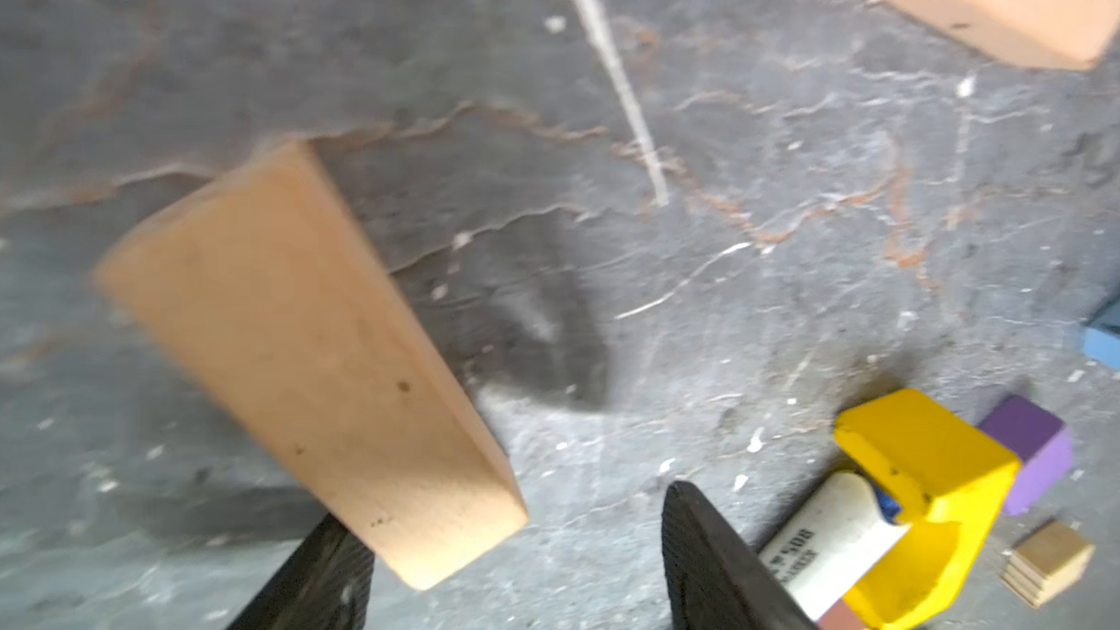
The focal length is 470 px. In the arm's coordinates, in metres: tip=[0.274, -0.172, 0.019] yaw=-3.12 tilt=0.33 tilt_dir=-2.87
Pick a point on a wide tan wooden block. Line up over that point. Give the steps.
Wide tan wooden block: at (288, 326)
Where the gripper would land: (498, 476)
Error right in the picture ≈ -0.032 m
Error up in the picture ≈ 0.051 m
Picture right, in the arm's axes = (cos(yaw), sin(yaw)) = (cos(-3.12), sin(-3.12)) = (-1.000, -0.022)
Picture up, in the arm's axes = (-sin(yaw), cos(yaw)) = (0.022, -1.000)
Move = error right × picture right + error up × picture up = -0.032 × (-1.000, -0.022) + 0.051 × (0.022, -1.000) = (0.033, -0.050) m
Target = tip + move = (0.274, -0.172) + (0.033, -0.050) = (0.307, -0.222) m
Distance to move = √(0.033² + (-0.050)²) = 0.060 m
Already lined up (within 0.02 m)? 0.060 ≥ 0.02, so no
